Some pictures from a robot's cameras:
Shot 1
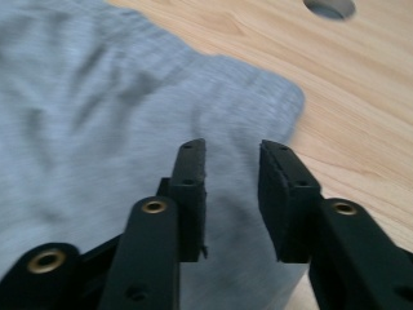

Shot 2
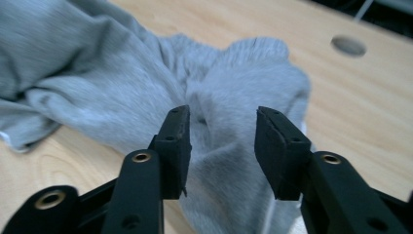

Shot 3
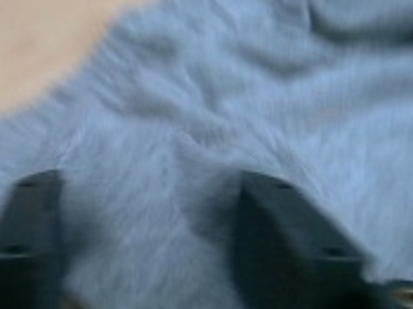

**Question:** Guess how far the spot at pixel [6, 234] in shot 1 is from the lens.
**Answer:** 14.1 centimetres.

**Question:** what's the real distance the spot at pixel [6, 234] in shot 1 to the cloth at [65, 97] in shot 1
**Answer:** 8.2 centimetres.

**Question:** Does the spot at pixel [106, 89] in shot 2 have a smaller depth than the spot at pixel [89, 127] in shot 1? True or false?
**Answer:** False.

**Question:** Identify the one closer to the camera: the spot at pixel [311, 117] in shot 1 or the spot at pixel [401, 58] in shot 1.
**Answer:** The spot at pixel [311, 117] in shot 1.

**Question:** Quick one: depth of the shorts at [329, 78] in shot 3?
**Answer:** 21.6 centimetres.

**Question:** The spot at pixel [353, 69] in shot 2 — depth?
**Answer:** 28.1 centimetres.

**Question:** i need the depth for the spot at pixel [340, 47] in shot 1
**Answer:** 22.8 centimetres.

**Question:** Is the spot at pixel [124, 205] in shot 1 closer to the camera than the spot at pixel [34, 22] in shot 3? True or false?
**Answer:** True.

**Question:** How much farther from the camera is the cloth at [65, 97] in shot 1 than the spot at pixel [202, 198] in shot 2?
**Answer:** 3.6 centimetres.

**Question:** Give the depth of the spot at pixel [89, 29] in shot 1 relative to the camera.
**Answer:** 18.8 centimetres.

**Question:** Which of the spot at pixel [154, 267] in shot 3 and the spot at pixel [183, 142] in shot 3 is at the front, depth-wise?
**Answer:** The spot at pixel [154, 267] in shot 3.

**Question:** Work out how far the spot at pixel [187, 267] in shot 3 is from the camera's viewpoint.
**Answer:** 11.8 centimetres.

